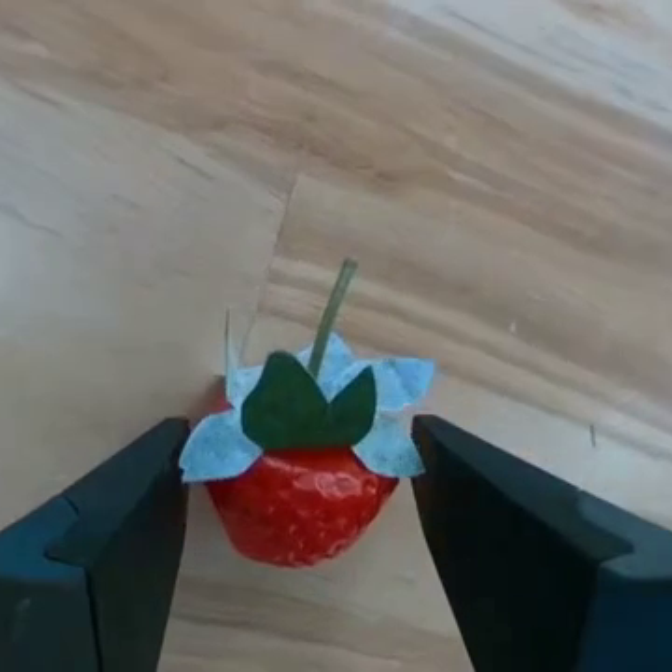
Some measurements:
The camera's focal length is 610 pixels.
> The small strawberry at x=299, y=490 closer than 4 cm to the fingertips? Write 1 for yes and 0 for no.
1
